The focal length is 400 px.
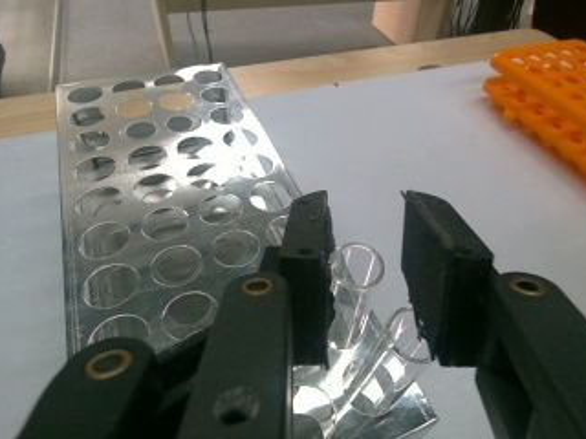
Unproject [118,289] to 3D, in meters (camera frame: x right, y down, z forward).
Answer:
(-0.064, 0.026, 0.151)

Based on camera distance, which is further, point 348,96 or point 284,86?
point 284,86

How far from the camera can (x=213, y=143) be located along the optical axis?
210 millimetres

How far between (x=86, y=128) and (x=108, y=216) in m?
0.069

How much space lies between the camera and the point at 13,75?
67.32 inches

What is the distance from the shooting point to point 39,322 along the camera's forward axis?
0.222 m

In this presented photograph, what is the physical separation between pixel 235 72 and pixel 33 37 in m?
2.027

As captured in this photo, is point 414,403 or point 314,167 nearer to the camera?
point 414,403

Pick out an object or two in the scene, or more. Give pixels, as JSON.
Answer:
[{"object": "clear test tube", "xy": [356, 275]}]

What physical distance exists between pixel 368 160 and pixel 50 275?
0.232 m

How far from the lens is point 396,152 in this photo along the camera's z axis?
1.079ft

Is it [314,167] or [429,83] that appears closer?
[314,167]

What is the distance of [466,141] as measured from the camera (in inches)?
13.48

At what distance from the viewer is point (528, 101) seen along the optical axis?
0.353 metres

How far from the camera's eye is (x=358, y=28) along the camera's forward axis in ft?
7.124

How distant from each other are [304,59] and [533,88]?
0.259 m

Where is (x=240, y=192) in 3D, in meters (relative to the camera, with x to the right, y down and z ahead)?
(-0.024, -0.012, 0.186)

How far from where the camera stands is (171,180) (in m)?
0.191
